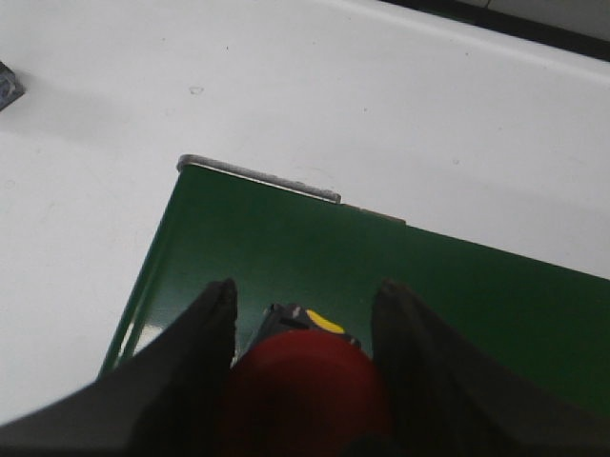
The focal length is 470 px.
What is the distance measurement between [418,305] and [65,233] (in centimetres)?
23.7

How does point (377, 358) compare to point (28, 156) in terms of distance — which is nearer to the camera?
point (377, 358)

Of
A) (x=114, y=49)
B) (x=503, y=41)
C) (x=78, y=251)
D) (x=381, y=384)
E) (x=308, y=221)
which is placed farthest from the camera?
(x=503, y=41)

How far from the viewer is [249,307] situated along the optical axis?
0.204 m

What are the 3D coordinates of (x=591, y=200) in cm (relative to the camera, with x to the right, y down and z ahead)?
(19.0, -0.5, 31.3)

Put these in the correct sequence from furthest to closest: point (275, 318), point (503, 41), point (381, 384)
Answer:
point (503, 41), point (275, 318), point (381, 384)

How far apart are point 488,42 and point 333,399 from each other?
33.1cm

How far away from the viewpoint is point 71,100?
1.006ft

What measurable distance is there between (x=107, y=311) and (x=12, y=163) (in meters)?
0.112

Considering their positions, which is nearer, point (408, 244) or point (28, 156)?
point (408, 244)

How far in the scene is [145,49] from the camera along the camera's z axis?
12.82 inches

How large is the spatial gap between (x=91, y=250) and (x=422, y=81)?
0.809 ft

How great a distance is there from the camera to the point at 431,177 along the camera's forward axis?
1.014 feet

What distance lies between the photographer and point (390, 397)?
0.107m

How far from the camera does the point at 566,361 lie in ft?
0.679

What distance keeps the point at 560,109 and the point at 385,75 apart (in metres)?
0.128

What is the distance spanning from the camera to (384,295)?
0.402ft

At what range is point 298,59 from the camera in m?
0.335

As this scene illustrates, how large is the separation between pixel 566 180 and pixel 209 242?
0.245 meters

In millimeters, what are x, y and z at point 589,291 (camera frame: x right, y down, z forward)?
(131, 39, 218)

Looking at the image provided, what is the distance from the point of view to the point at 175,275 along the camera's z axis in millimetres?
206

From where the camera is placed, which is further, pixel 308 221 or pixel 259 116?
pixel 259 116

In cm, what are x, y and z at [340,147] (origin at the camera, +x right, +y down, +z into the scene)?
(2.3, -4.0, 31.2)
